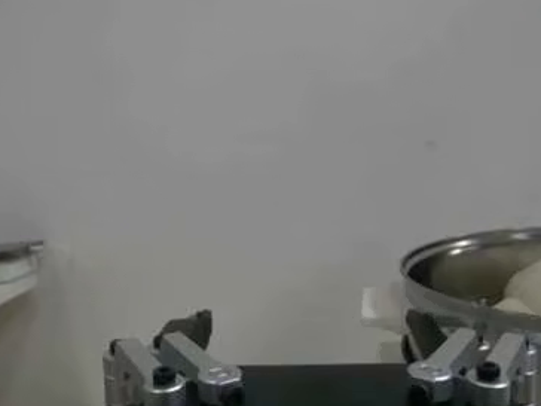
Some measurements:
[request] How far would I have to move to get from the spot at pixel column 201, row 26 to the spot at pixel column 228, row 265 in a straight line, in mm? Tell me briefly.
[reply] Roughly 316 mm in a straight line.
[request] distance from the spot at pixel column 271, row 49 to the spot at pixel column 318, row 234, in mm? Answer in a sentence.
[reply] I'd say 249 mm.
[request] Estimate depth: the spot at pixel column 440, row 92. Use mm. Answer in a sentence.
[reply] It's about 634 mm away.
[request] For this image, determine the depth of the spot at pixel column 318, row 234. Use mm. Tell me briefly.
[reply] Somewhere near 656 mm.
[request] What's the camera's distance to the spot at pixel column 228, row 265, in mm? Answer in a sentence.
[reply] It's 664 mm away.
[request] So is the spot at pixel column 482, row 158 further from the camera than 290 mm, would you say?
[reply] yes
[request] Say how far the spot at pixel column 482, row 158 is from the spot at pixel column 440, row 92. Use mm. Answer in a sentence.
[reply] I'd say 102 mm.
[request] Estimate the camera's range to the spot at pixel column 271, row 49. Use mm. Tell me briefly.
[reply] 638 mm or so.
